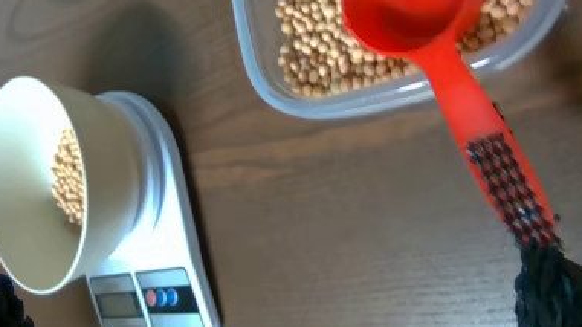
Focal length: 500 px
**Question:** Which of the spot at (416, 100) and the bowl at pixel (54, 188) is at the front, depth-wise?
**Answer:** spot at (416, 100)

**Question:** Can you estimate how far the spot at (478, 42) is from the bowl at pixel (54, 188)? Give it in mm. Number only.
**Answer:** 384

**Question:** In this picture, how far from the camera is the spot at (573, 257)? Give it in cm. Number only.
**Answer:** 26.2

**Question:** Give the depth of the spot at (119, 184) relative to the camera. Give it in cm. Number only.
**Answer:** 35.5

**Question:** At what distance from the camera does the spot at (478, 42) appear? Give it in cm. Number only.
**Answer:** 22.9

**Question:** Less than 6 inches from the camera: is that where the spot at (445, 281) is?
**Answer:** no

